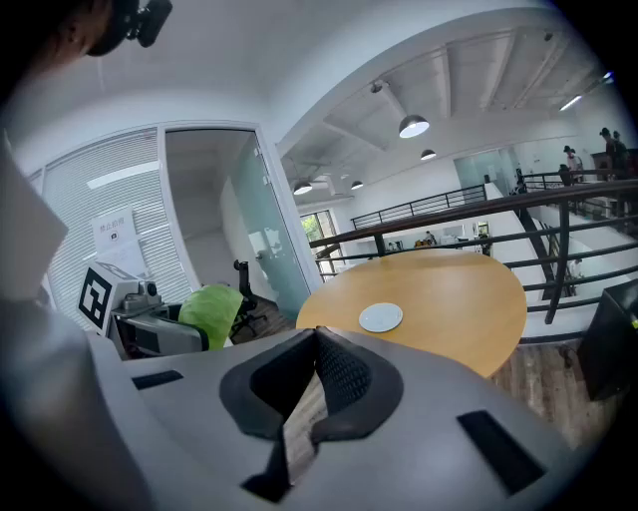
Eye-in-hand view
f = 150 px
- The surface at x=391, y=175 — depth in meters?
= 6.07
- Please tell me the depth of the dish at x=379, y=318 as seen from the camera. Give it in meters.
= 0.47
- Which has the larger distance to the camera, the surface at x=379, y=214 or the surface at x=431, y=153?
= surface at x=379, y=214
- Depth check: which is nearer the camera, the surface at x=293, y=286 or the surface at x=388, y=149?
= surface at x=293, y=286
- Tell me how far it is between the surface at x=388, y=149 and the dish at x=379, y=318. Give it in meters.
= 7.30
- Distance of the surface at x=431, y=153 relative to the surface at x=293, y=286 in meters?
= 6.32
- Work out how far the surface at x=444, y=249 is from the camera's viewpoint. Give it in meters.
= 0.81
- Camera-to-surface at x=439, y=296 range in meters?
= 0.45
